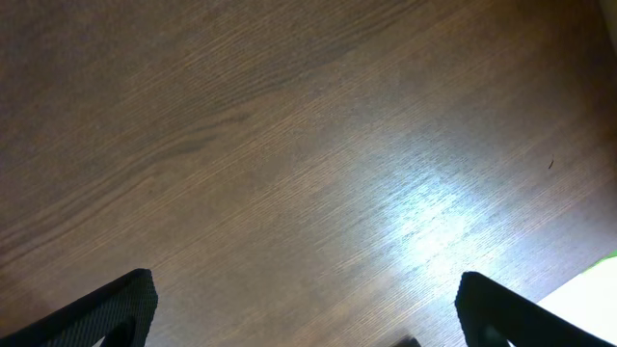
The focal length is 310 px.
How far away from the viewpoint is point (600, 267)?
0.392 metres

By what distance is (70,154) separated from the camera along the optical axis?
277 millimetres

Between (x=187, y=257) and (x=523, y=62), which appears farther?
(x=523, y=62)

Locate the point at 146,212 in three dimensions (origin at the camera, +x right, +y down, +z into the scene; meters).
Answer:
(-0.152, 0.038, 0.296)

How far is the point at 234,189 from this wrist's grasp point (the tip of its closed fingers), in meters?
0.222

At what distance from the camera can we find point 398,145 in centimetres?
32.4

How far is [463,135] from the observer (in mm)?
333

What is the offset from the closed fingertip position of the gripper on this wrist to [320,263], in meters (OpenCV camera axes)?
(0.016, 0.062, 0.238)

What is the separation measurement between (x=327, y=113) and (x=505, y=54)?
0.659ft

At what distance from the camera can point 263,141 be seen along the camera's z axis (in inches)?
11.88

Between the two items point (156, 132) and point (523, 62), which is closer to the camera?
point (156, 132)

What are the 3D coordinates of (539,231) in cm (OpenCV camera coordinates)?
(27.9, 7.1, 37.0)

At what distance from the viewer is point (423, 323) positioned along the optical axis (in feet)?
1.203

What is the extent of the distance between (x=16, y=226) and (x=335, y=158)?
30.0 centimetres

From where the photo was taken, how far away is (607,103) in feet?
1.164

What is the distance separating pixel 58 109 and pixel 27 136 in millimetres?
36

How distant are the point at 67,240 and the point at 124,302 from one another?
27.4cm

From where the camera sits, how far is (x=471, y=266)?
1.192 ft

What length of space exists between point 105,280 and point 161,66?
0.210 m

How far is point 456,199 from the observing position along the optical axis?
34.5 cm

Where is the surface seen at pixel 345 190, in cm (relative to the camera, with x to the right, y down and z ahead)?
(4.1, 1.9, 32.3)

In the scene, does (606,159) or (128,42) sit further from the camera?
(606,159)

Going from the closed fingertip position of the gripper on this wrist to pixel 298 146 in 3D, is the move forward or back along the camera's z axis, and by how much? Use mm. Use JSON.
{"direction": "forward", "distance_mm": 213}

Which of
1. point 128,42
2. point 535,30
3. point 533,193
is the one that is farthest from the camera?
point 533,193

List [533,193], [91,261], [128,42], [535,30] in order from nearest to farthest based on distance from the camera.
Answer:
[128,42] → [91,261] → [535,30] → [533,193]

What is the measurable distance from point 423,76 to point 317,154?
0.439 ft

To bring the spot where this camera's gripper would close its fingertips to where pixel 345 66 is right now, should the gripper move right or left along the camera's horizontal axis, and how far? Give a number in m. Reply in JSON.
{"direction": "right", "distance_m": 0.039}
